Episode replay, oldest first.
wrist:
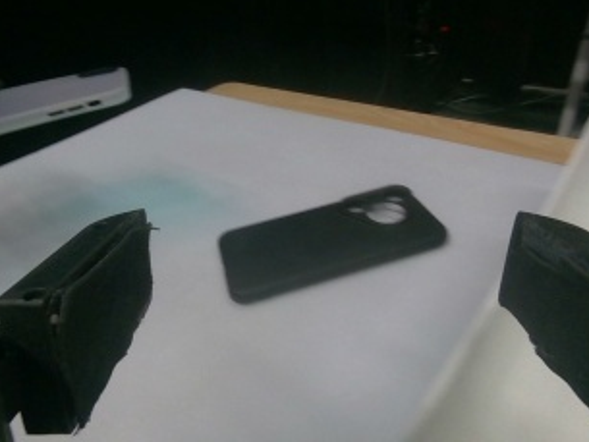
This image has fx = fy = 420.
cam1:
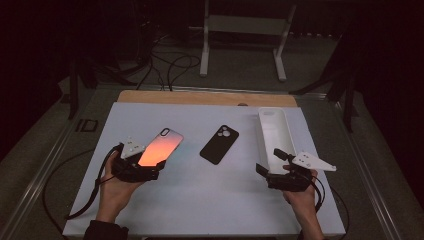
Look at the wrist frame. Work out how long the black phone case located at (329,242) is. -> About 161 mm
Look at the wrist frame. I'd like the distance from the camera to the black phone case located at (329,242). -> About 309 mm
